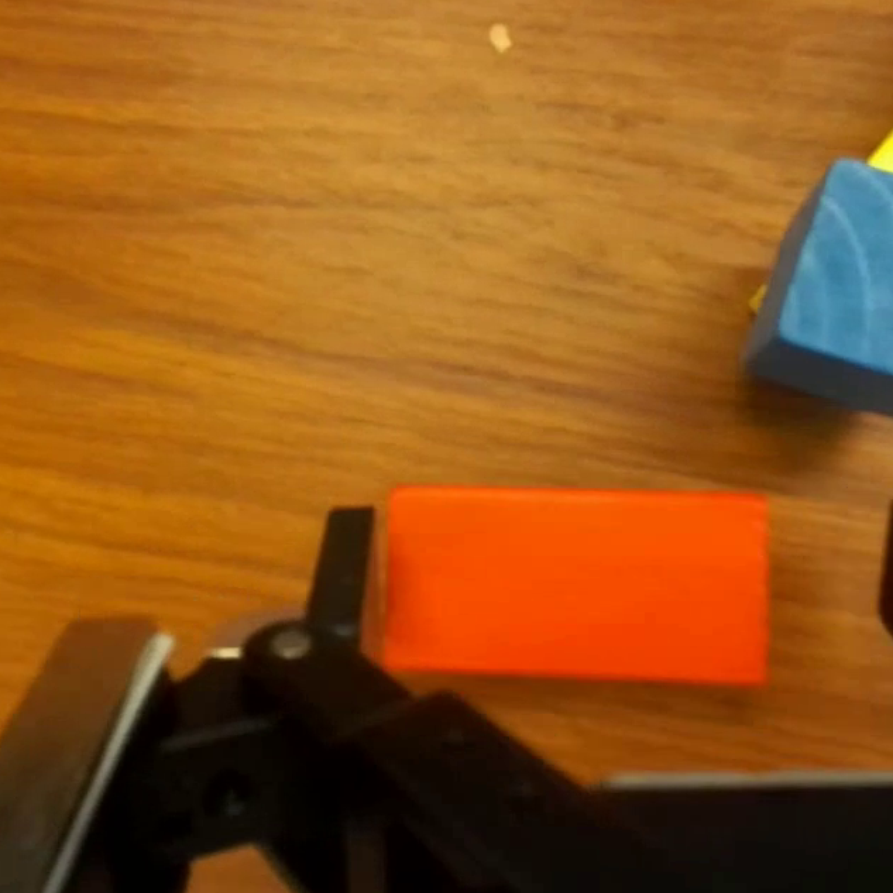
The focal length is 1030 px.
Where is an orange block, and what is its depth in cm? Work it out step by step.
Position in the image: (574, 584)
Edges: (564, 678), (571, 489)
Apparent size = √((571 − 564)² + (678 − 489)²) = 189 px
Real size ≈ 3.0 cm
Depth = focal length × real size ÷ apparent size = 1030 × 3.0 ÷ 189 = 16.3 cm
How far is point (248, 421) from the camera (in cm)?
20.2
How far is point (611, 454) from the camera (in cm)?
19.4
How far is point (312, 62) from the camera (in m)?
0.208
